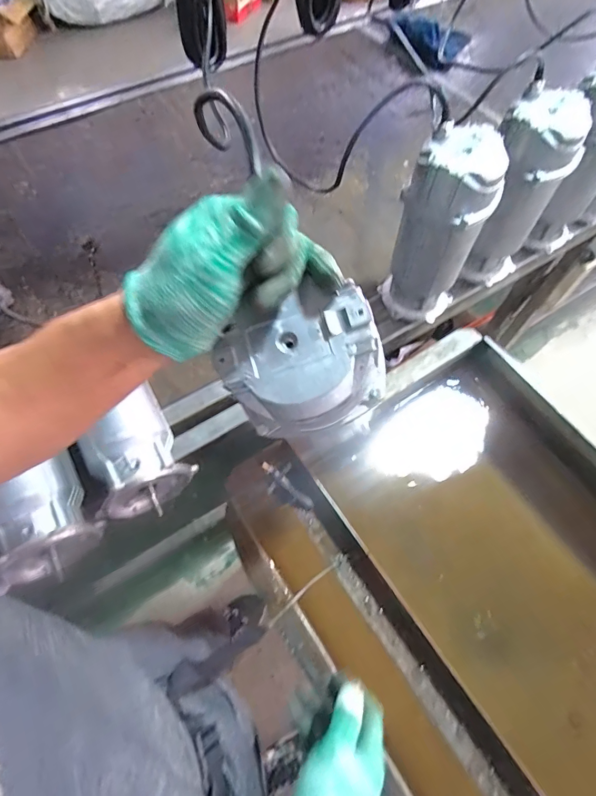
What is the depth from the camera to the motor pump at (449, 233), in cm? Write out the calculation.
Edge pixels: (483, 123), (401, 320)
True size across the view ≈ 36.0 cm
Size in pixels = √((483 − 401)² + (320 − 123)²) = 213 px
Focal length ≈ 410 px
Distance = focal length × true size / size in pixels = 410 × 36.0 / 213 = 69.3 cm
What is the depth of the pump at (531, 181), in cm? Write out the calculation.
Edge pixels: (543, 79), (486, 284)
True size across the view ≈ 37.3 cm
Size in pixels = √((543 − 486)² + (284 − 79)²) = 213 px
Distance = focal length × true size / size in pixels = 410 × 37.3 / 213 = 71.8 cm
